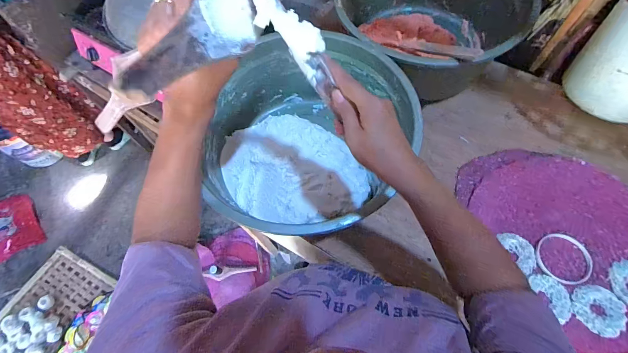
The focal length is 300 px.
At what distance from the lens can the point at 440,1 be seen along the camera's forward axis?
32.92 inches

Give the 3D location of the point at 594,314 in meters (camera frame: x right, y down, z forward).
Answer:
(0.479, 0.235, 0.518)

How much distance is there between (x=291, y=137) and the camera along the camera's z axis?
0.607 m

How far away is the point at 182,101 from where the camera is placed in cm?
34.0

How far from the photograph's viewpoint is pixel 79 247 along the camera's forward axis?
1.731 m

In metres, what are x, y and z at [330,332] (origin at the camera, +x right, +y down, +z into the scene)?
(0.015, 0.147, 0.286)

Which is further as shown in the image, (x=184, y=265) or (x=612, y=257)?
(x=612, y=257)

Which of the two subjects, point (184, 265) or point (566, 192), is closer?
point (184, 265)

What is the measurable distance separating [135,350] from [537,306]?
39.3cm

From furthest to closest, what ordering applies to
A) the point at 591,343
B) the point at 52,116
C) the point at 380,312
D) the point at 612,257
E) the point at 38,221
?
the point at 38,221 > the point at 52,116 > the point at 612,257 > the point at 591,343 > the point at 380,312

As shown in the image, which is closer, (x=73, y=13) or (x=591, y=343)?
(x=591, y=343)

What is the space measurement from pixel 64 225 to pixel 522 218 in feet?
7.064

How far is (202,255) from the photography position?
1.461 m

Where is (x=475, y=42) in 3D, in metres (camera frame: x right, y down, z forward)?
(0.425, -0.351, 0.798)

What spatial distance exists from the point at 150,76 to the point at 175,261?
217 millimetres

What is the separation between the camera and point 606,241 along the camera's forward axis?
575 millimetres

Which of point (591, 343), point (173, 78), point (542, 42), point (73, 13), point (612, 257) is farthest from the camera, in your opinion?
point (73, 13)

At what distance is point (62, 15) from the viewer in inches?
48.77

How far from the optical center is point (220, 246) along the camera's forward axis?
59.76 inches

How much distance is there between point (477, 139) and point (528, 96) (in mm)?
189

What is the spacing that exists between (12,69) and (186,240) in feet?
4.776

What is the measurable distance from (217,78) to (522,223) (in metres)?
0.613

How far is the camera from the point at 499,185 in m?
0.633
